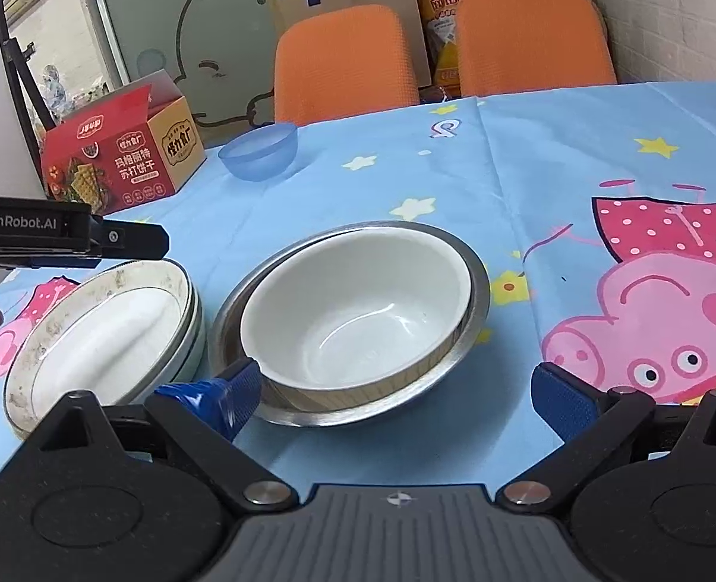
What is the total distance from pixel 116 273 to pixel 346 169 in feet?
0.85

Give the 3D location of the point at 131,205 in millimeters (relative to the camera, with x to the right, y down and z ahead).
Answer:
(-328, -114, 570)

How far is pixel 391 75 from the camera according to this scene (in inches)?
35.73

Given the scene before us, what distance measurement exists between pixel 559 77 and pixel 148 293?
946mm

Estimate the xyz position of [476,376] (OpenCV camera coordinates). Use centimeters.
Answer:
(5.9, 4.4, 21.8)

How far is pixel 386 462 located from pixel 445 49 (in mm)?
1290

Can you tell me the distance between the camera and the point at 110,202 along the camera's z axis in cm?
56.9

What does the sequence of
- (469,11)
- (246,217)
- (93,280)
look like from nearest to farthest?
(93,280) < (246,217) < (469,11)

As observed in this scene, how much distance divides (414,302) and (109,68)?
6.542 feet

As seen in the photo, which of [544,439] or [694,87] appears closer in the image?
[544,439]

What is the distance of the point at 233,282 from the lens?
13.64 inches

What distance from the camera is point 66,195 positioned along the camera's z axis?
56.5 centimetres

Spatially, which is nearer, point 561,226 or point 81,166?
point 561,226

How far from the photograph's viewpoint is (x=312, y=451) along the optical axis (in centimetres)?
20.8

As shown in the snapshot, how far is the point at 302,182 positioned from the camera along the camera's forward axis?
466mm

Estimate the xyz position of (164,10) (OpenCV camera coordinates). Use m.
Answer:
(-0.799, -1.073, 1.375)

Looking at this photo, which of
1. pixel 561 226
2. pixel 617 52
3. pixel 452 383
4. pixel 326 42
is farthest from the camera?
pixel 617 52

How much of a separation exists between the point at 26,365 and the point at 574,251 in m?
0.42

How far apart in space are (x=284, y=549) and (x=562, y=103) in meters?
0.57

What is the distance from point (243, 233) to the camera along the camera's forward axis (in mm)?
408

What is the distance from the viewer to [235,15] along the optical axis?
136.6 cm

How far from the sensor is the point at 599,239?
0.27 metres

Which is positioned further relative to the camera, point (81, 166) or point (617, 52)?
point (617, 52)
